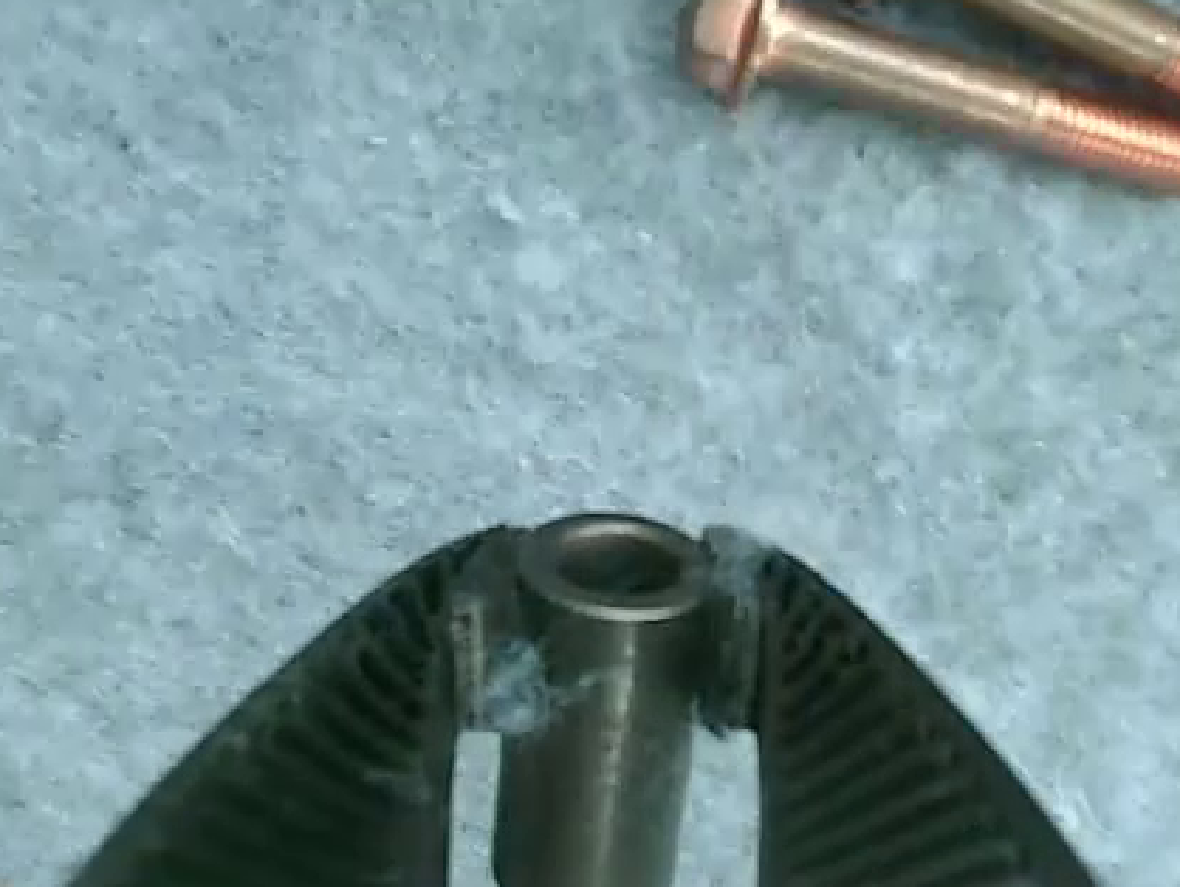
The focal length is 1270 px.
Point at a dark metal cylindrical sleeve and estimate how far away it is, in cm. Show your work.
Pixel: (594, 783)
Endpoints: (530, 716), (691, 731)
Span in pixels = sqrt((691 - 530)^2 + (731 - 716)^2) = 162 px
Real span: about 1.5 cm
Depth = focal length * real span / span in pixels = 1270 * 1.5 / 162 = 11.8 cm
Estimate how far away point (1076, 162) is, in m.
0.17
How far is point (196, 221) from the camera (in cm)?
17.8
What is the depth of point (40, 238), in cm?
17.9
